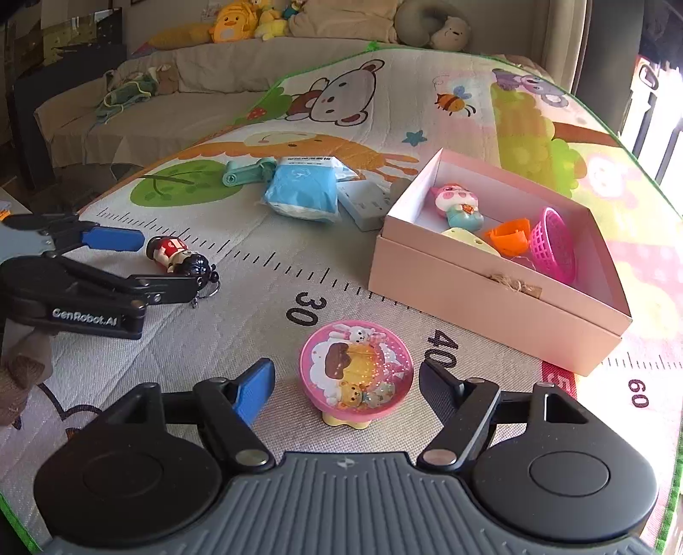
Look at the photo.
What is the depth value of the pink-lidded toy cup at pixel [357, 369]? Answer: In camera coordinates, the pink-lidded toy cup at pixel [357, 369] has a depth of 13.4 centimeters.
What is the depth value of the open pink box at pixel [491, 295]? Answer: In camera coordinates, the open pink box at pixel [491, 295] has a depth of 20.2 centimeters.
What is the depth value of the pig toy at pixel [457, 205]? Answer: In camera coordinates, the pig toy at pixel [457, 205] has a depth of 31.7 centimeters.
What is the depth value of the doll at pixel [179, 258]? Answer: In camera coordinates, the doll at pixel [179, 258] has a depth of 21.5 centimeters.
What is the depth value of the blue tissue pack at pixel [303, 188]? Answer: In camera coordinates, the blue tissue pack at pixel [303, 188] has a depth of 29.0 centimeters.
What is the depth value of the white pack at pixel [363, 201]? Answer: In camera coordinates, the white pack at pixel [363, 201] has a depth of 32.4 centimeters.
